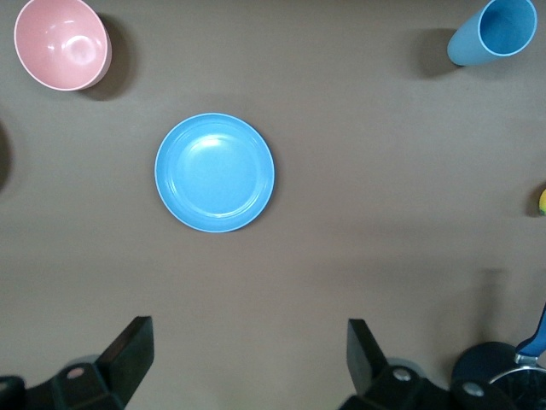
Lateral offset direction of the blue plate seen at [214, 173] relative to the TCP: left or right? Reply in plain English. For alignment with the blue plate seen at [214, 173], the direction of travel is left.
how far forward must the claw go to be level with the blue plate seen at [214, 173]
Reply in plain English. For the fingertips to be even with the blue plate seen at [214, 173], the arm must advance 41.3 cm.
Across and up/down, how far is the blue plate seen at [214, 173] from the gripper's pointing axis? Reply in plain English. The alignment correction needed for the blue plate seen at [214, 173] in the tool frame is 8.9 cm left and 6.8 cm up.
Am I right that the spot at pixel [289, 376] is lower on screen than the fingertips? Yes.
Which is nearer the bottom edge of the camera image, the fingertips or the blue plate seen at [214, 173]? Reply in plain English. The fingertips are nearer the bottom of the camera image than the blue plate seen at [214, 173].
